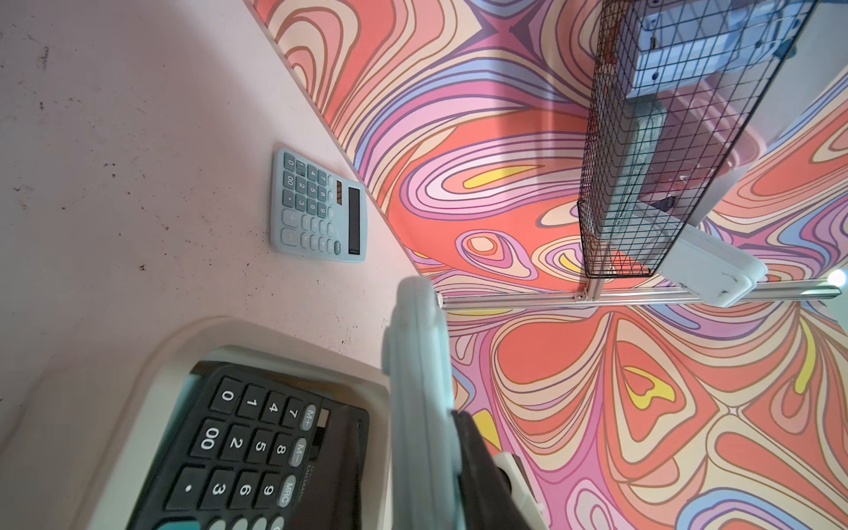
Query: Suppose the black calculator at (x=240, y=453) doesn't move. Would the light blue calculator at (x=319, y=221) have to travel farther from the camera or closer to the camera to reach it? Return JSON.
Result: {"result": "closer"}
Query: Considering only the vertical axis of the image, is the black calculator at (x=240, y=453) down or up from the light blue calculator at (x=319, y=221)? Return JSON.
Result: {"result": "down"}
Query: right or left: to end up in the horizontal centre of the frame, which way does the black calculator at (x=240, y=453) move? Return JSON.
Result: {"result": "right"}
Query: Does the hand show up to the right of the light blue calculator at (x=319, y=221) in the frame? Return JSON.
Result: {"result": true}
